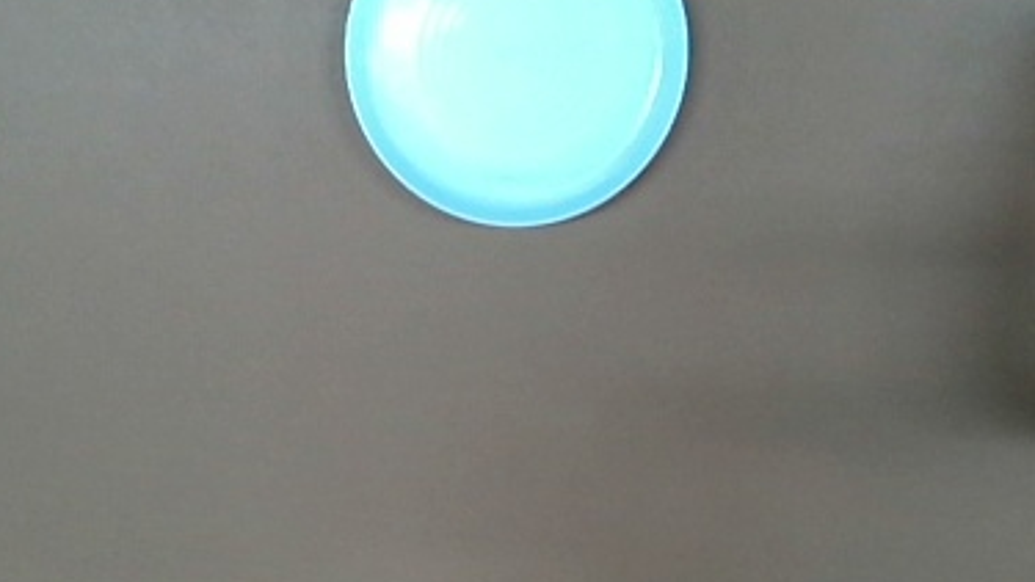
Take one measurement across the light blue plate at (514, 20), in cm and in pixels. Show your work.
Real size: about 18.4 cm
Edge pixels: (346, 49), (685, 49)
Size in the image = 685 - 346 = 339 px
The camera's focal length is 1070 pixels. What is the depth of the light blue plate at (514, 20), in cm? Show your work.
Distance = focal length * real size / size in the image = 1070 * 18.4 / 339 = 58.1 cm
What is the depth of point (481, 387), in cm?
63.3
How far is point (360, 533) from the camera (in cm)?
65.8
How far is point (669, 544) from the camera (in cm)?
64.6
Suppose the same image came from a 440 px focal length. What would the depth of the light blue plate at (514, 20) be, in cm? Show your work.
Distance = focal length * real size / size in the image = 440 * 18.4 / 339 = 23.9 cm
